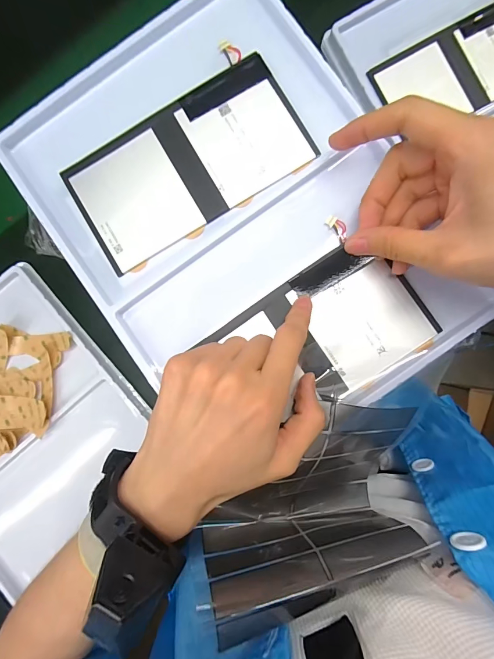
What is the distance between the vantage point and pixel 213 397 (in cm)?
18.4

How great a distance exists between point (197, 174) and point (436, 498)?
0.315 meters

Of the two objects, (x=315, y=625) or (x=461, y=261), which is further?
(x=315, y=625)

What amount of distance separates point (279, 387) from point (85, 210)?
196 millimetres

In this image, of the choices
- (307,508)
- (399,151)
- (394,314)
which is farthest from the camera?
(307,508)

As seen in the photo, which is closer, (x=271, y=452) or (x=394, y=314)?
(x=271, y=452)

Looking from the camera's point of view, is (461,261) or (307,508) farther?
(307,508)

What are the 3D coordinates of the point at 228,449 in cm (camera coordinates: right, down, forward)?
(-1.1, 6.7, 18.9)

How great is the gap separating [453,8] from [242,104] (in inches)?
12.05

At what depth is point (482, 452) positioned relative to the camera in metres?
0.291

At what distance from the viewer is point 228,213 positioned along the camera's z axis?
25.1 centimetres

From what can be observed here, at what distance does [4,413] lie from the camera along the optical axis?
0.368m

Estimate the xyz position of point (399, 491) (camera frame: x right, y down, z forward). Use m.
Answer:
(0.146, 0.155, 0.323)

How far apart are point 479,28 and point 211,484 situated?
1.690 feet

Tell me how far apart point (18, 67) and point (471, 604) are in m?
0.800

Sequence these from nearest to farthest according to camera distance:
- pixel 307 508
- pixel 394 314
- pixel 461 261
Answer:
pixel 461 261
pixel 394 314
pixel 307 508

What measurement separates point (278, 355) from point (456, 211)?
0.126m

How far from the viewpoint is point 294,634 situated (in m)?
0.213

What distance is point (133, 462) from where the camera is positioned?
0.208m

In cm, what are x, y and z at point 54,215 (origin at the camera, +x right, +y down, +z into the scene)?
(-14.5, -8.5, 25.5)

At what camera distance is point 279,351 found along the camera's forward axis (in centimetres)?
19.5

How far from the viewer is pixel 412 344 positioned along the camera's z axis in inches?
9.39

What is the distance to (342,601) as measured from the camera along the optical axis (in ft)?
0.715
